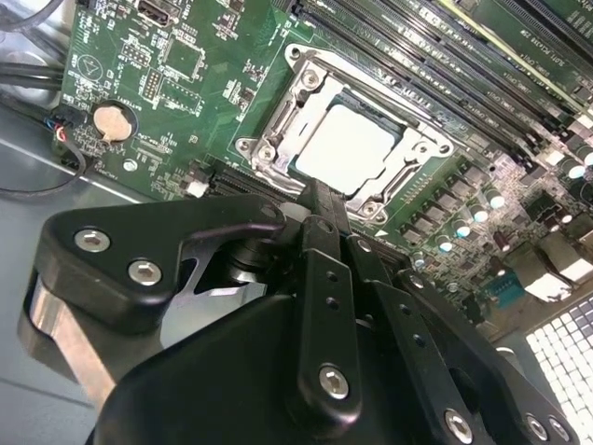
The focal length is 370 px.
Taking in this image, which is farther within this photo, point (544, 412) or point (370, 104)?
point (370, 104)

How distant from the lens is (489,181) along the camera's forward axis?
21.3 cm

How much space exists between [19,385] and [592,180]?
28.8 centimetres

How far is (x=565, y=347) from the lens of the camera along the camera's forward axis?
215mm

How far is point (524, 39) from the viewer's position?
16.6 centimetres

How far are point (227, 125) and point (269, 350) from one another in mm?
151

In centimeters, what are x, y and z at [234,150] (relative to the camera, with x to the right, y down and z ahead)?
(-3.5, -4.1, 20.9)

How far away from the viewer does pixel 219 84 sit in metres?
0.186

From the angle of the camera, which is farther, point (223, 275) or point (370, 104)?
point (370, 104)

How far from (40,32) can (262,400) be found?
21.9 centimetres

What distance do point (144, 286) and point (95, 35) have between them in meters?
0.162

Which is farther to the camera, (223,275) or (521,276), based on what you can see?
(521,276)

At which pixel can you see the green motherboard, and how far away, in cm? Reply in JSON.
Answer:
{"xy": [186, 82], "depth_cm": 18.7}

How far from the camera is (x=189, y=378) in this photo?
0.202 ft

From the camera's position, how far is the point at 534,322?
236 millimetres

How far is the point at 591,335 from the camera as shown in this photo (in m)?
0.205

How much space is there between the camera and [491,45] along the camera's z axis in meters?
0.167

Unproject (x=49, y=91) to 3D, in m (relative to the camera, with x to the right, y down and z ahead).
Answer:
(-0.141, -0.075, 0.207)
